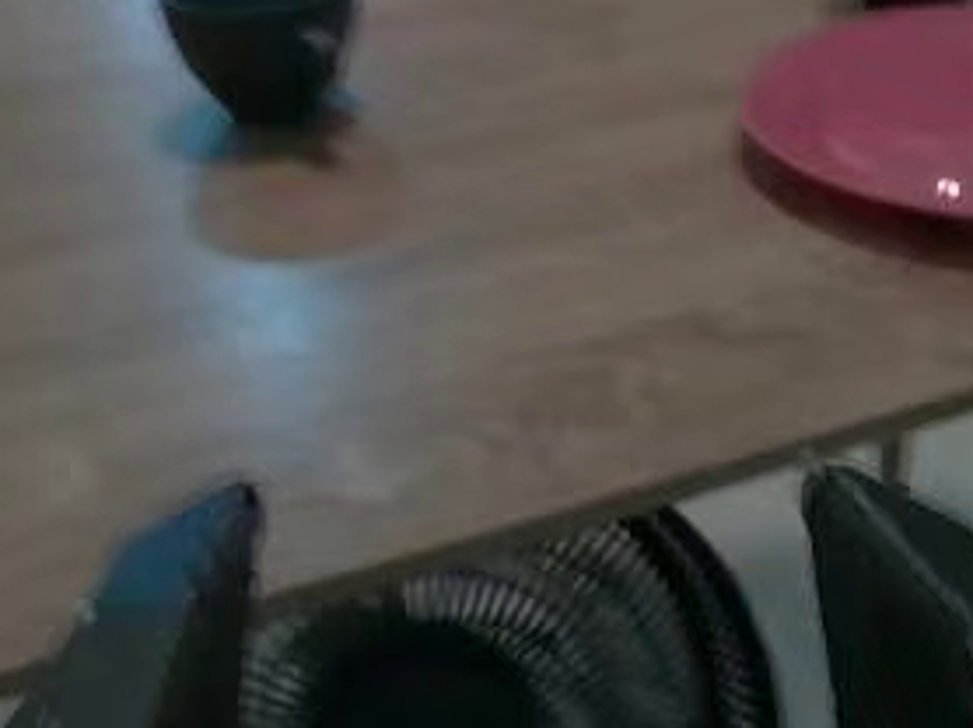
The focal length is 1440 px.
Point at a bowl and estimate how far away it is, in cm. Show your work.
Location: (260, 26)
Edge pixels: (173, 36), (351, 36)
Size in the image = 351 - 173 = 178 px
True size ~ 7.8 cm
Depth = focal length * true size / size in the image = 1440 * 7.8 / 178 = 63.1 cm
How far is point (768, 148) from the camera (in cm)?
55.5
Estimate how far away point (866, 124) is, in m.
0.57
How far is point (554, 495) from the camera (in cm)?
41.1
